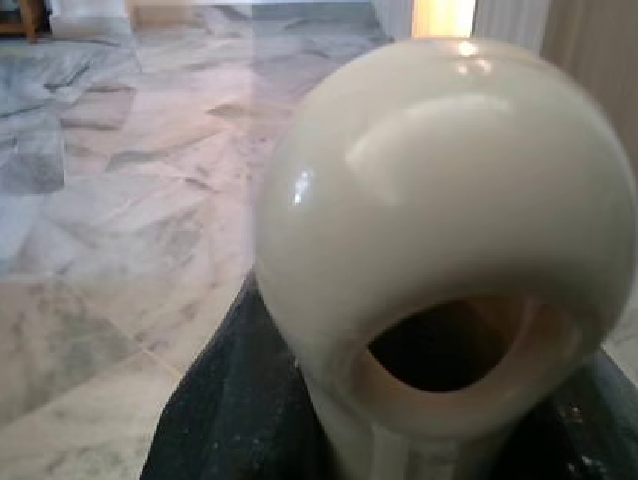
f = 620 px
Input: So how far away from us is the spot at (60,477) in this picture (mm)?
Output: 943 millimetres
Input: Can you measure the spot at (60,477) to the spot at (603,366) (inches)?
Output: 40.4 inches
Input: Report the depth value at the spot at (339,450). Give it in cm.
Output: 6.4 centimetres
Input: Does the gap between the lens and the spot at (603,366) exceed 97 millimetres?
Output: No
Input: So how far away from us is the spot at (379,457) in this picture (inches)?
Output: 2.4 inches
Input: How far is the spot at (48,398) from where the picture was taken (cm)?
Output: 105.7 centimetres
